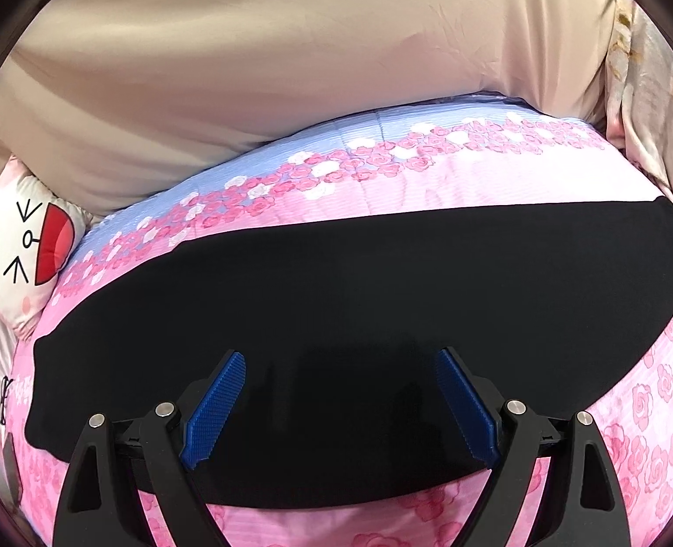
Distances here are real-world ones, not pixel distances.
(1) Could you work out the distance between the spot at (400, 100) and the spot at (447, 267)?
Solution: 0.341 m
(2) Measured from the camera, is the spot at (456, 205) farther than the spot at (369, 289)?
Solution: yes
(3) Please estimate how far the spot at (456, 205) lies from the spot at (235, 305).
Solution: 0.207 m
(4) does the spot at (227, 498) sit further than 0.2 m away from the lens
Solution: no
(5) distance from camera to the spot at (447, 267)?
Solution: 0.174 m
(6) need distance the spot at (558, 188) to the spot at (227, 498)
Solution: 0.397 m
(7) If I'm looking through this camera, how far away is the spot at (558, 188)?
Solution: 0.217 m
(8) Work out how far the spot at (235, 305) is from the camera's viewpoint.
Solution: 0.188 m
